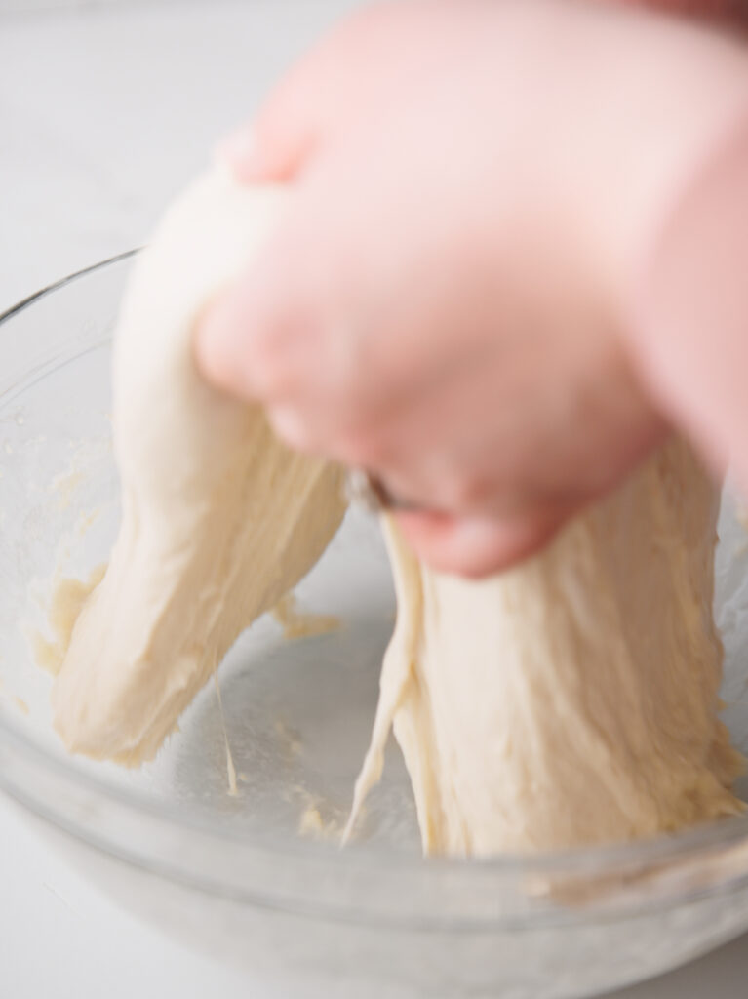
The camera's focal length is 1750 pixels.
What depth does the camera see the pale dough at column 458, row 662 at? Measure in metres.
Around 0.456 metres
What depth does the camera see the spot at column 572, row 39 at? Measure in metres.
Around 0.336 metres
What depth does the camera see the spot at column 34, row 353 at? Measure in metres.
Around 0.598 metres
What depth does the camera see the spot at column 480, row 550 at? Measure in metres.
Around 0.366 metres
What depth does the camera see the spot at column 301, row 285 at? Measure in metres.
Around 0.339 metres
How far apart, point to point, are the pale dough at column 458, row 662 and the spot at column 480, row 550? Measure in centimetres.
Around 9.5 centimetres
